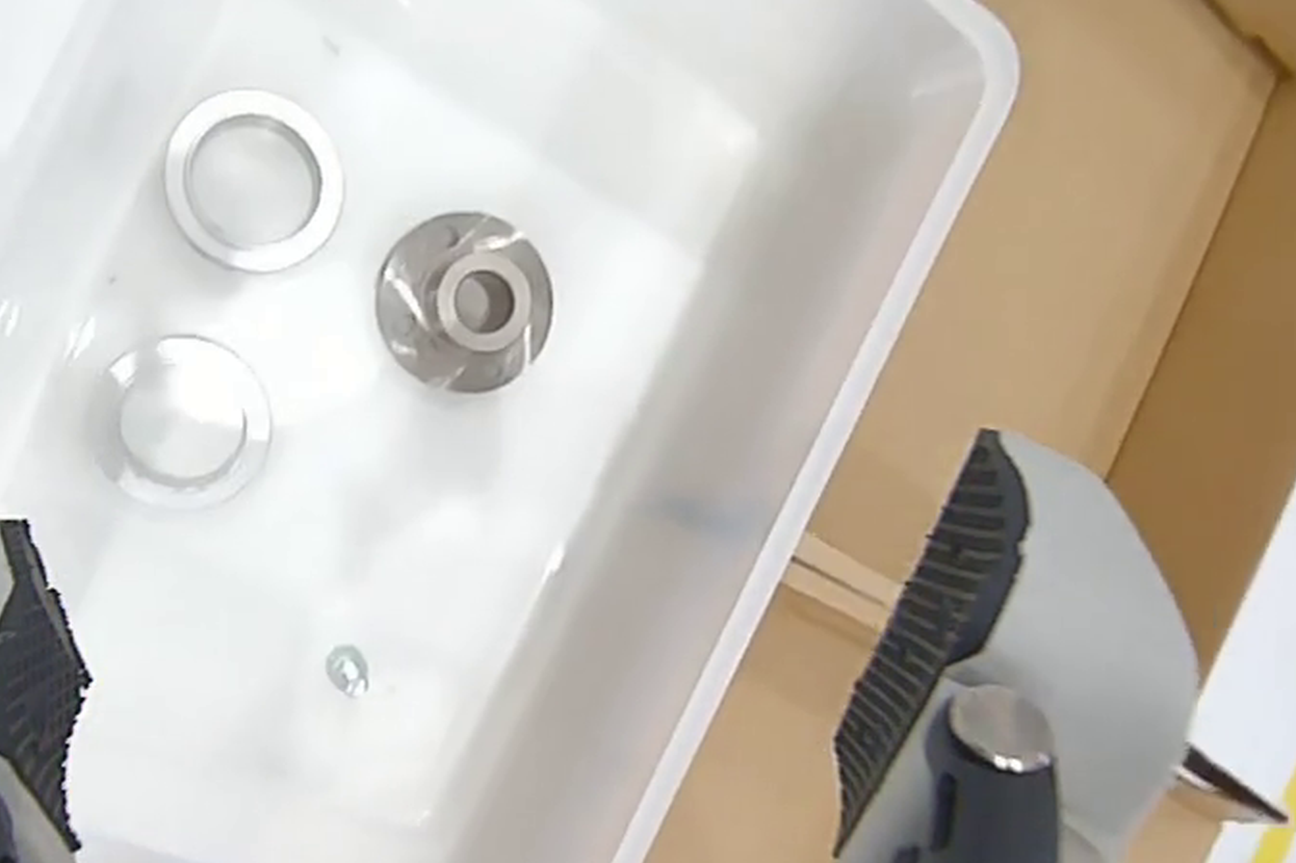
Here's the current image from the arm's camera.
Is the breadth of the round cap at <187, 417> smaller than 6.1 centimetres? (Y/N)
Y.
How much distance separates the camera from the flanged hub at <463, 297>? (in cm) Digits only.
28.2
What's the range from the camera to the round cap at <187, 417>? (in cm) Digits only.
27.4
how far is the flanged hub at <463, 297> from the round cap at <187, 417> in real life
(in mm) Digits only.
89
